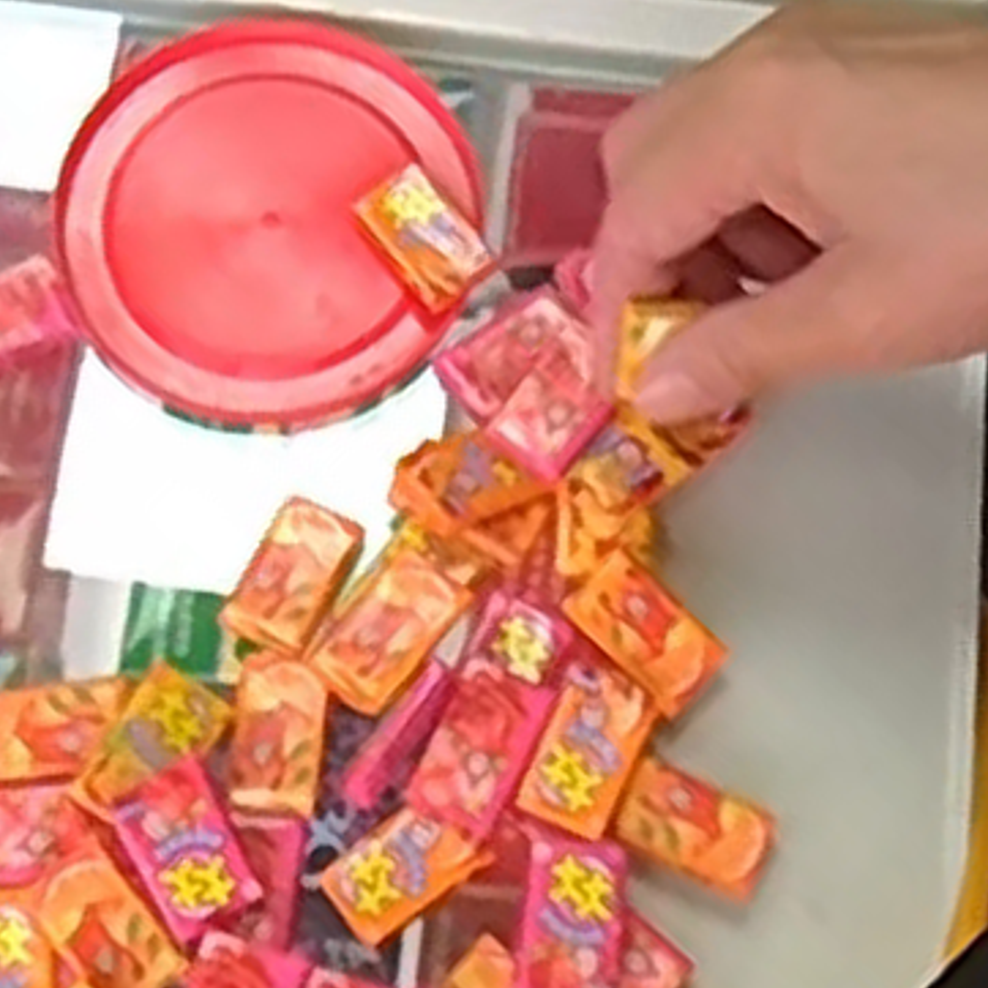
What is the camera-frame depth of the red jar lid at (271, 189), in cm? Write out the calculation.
Opposite edges: (52, 224), (485, 224)
Actual size across the line of sight ≈ 10.7 cm
Apparent size = 485 - 52 = 433 px
Focal length ≈ 1910 px
Depth = focal length × actual size / apparent size = 1910 × 10.7 / 433 = 47.2 cm
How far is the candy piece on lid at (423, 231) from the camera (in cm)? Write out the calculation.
Opposite edges: (375, 186), (471, 299)
Actual size across the line of sight ≈ 3.6 cm
Apparent size = √((471 - 375)² + (299 - 186)²) = 148 px
Depth = focal length × actual size / apparent size = 1910 × 3.6 / 148 = 46.5 cm
